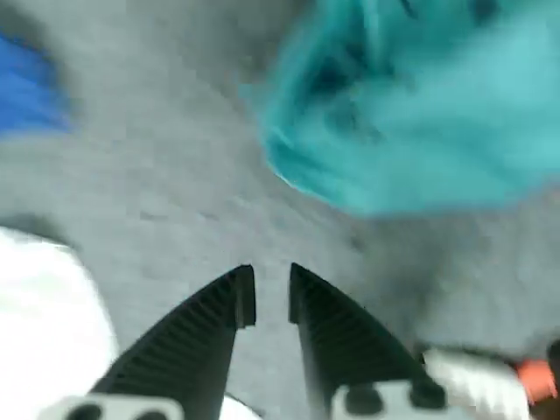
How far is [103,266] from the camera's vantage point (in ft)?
0.79

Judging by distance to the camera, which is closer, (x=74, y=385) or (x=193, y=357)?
(x=193, y=357)

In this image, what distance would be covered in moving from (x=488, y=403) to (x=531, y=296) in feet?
0.23

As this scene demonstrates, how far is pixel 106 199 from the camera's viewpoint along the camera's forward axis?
0.23m

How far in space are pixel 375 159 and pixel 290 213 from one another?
0.182ft

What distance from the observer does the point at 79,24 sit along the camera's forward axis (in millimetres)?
207

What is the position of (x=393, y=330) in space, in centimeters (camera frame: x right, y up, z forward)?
(7.0, -7.3, 24.1)

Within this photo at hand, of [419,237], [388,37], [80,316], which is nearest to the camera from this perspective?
[388,37]

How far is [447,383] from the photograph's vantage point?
23.2 centimetres

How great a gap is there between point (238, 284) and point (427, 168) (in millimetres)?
127

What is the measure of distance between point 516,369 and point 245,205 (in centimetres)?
19.6

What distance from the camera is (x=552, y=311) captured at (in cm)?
23.3

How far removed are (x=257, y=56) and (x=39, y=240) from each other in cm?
16.6

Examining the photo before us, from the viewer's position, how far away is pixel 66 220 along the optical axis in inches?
9.16

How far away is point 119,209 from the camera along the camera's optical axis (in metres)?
0.23

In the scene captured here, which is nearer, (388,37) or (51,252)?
(388,37)

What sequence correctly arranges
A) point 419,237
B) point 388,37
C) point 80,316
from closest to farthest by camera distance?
point 388,37
point 419,237
point 80,316

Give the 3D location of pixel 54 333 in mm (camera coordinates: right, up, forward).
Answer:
(-144, -79, 255)

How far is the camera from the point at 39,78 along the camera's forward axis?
19.7 cm

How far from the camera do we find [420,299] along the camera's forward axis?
0.769 ft

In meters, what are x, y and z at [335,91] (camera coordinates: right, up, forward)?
(0.028, 0.060, 0.198)

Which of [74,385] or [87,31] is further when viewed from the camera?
[74,385]
